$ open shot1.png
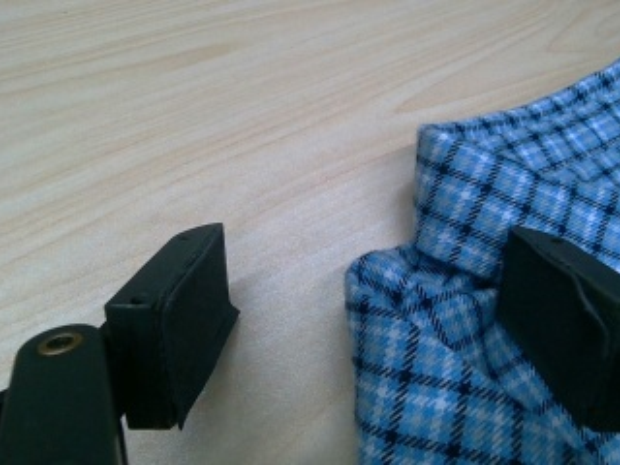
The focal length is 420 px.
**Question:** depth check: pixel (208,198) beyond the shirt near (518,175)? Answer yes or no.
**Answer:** Yes

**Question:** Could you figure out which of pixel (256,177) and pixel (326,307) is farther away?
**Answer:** Pixel (256,177)

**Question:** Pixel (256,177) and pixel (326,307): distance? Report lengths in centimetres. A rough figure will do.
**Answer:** ~5 cm

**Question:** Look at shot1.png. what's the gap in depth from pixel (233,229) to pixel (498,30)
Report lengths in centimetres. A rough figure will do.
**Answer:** ~5 cm

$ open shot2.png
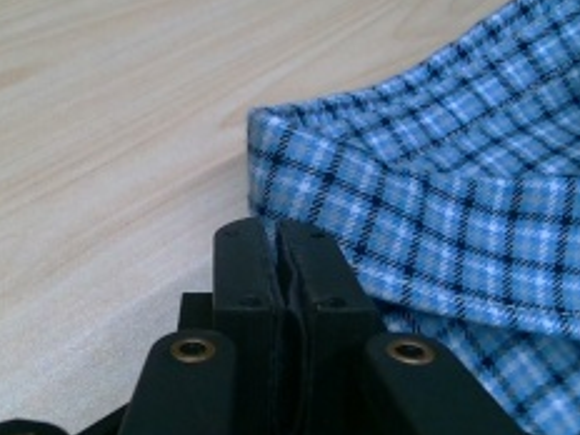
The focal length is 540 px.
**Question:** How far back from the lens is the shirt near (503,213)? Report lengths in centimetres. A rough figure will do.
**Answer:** ~11 cm

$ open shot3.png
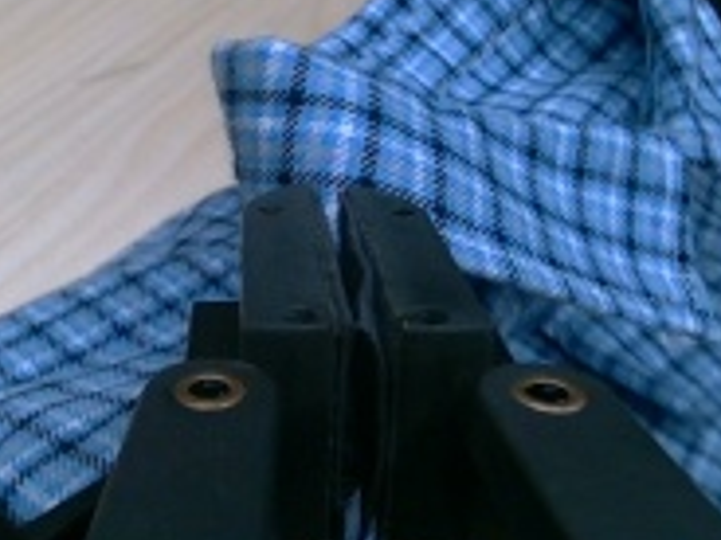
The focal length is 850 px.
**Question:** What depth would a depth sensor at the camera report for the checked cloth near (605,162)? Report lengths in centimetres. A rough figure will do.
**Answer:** ~17 cm

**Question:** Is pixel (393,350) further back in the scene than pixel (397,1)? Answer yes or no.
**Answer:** No

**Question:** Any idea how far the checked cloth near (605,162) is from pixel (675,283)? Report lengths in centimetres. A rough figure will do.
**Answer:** ~3 cm

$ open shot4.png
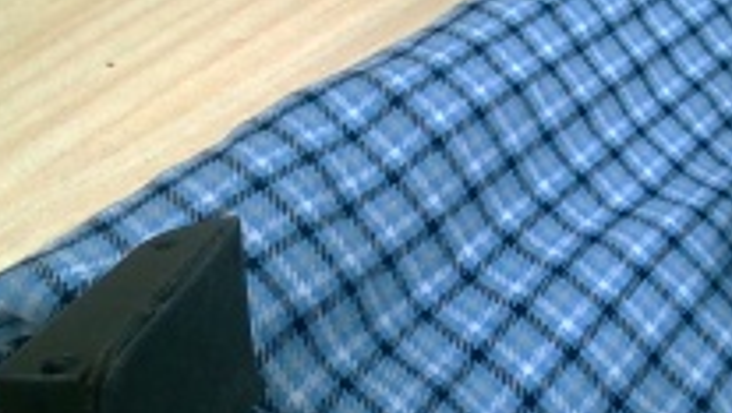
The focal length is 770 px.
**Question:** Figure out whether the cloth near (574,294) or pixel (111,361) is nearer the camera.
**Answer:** Pixel (111,361)

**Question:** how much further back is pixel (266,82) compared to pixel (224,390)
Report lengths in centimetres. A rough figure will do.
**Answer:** ~8 cm

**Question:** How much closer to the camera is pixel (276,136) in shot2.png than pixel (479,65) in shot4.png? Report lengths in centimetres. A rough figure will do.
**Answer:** 5 cm

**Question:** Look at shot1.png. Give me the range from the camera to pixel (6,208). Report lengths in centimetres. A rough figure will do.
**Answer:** ~12 cm

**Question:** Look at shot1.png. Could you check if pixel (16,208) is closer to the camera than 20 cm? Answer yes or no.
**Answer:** Yes

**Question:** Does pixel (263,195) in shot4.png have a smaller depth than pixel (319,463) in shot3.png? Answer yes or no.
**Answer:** No

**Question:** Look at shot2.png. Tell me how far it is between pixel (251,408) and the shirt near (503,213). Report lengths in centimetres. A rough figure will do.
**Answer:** ~7 cm

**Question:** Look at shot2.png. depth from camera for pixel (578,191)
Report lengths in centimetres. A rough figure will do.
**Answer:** ~11 cm

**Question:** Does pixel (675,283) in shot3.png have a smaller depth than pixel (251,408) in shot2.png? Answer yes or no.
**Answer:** No

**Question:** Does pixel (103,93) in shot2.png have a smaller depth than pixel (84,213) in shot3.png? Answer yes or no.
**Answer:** Yes

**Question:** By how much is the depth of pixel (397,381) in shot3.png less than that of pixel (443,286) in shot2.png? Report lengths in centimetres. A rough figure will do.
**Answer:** 2 cm

